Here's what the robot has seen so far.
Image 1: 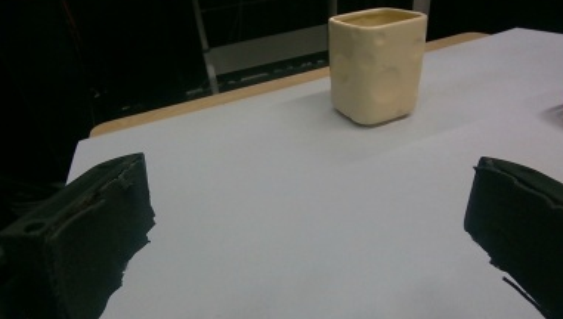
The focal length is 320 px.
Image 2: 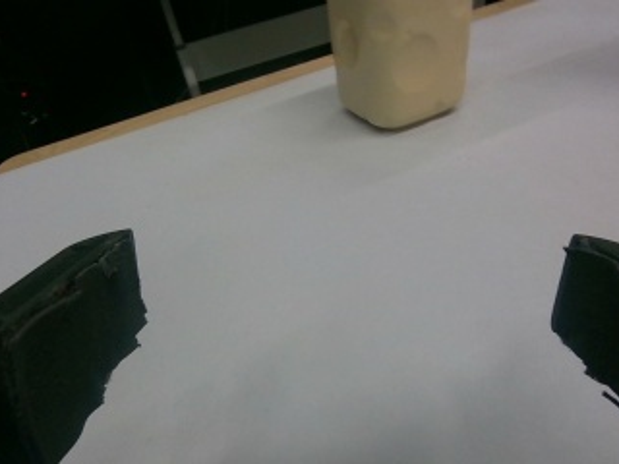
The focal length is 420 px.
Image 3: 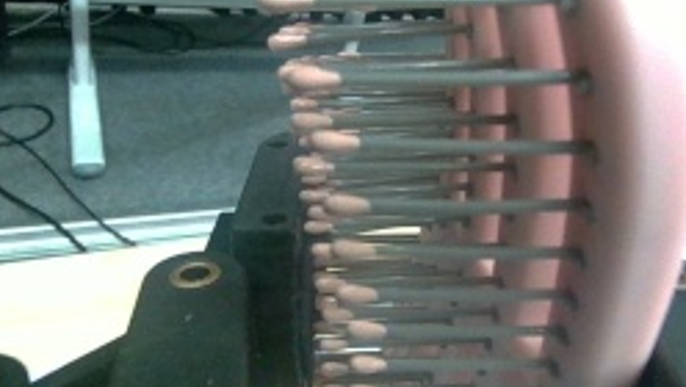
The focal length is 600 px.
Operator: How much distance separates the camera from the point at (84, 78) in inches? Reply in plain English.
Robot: It's roughly 59.5 inches from the lens.
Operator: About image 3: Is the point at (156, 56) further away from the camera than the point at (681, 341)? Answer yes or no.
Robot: Yes.
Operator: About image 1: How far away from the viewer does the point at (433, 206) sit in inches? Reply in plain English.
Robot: 10.1 inches or so.
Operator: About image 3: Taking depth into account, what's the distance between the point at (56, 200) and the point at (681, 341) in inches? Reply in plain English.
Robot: Looks like 53.2 inches.
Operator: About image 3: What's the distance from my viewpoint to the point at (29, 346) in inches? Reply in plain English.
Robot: I'd estimate 13.0 inches.
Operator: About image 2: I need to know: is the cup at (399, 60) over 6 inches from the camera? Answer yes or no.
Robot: Yes.
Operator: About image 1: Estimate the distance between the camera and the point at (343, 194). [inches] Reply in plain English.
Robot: It's roughly 11.0 inches from the lens.
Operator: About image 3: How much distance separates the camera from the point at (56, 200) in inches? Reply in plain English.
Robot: Depth: 49.5 inches.
